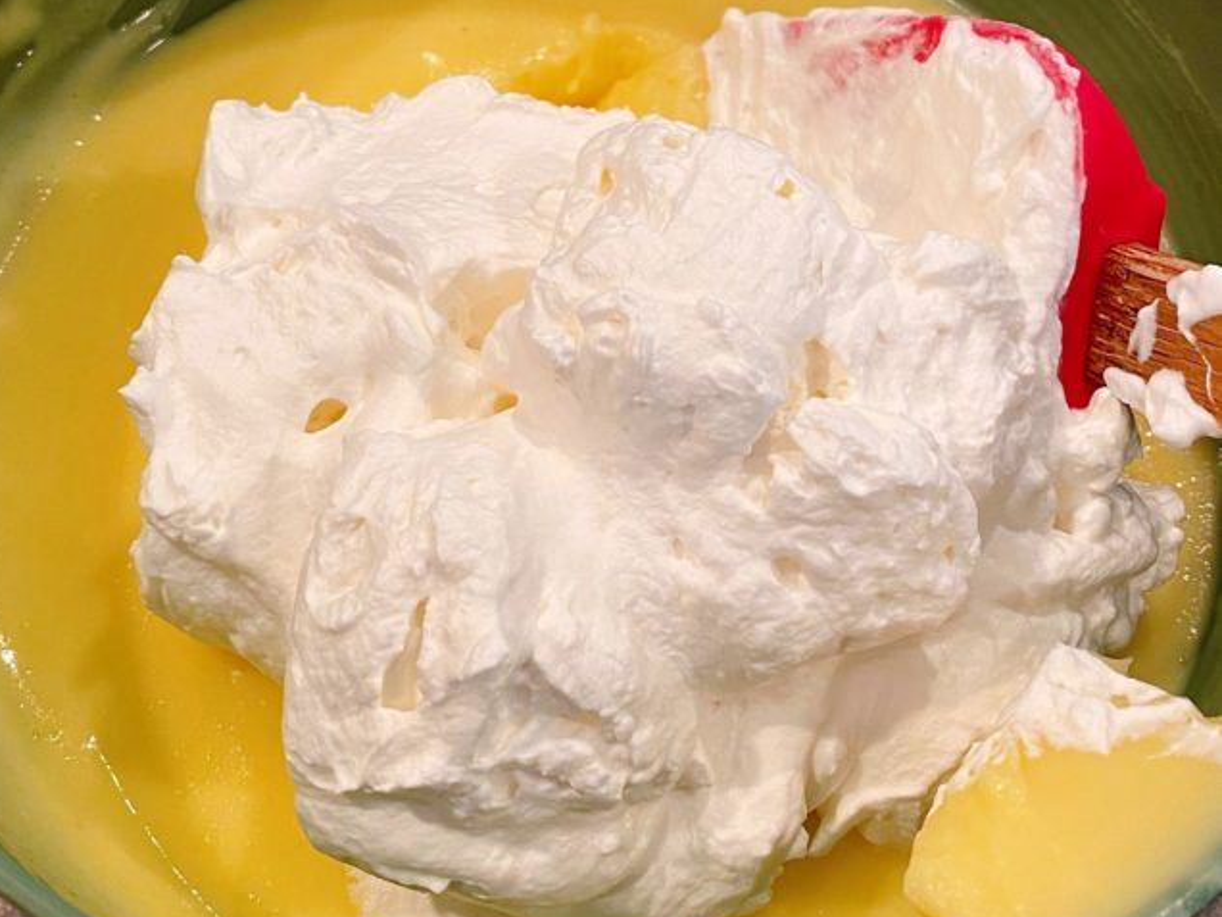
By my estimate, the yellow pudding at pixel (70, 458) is 0.409 m from the camera.
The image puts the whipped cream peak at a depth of 0.339 m.
